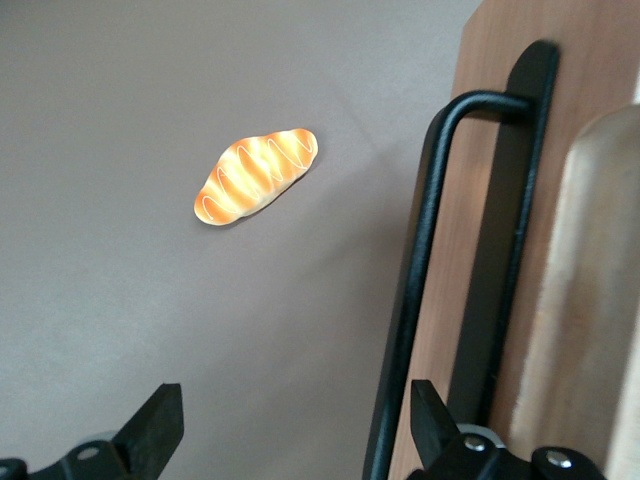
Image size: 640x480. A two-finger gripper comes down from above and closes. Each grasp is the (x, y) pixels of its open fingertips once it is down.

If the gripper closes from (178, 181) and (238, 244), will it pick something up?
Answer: No

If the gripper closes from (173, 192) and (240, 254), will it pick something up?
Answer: No

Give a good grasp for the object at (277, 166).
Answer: [[226, 140], [282, 207]]

